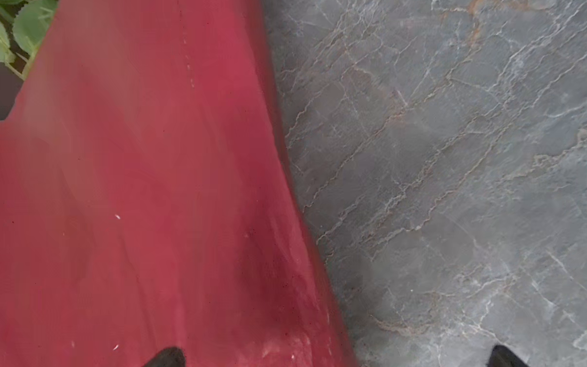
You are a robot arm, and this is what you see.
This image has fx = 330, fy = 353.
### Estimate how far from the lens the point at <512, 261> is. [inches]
5.7 inches.

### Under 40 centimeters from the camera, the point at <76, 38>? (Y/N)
Y.

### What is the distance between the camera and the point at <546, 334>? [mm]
138 millimeters.

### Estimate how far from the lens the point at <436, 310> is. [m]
0.152 meters.

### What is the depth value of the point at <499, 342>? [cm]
14.3 centimeters.

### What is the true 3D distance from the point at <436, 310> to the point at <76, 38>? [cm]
21.6 centimeters.

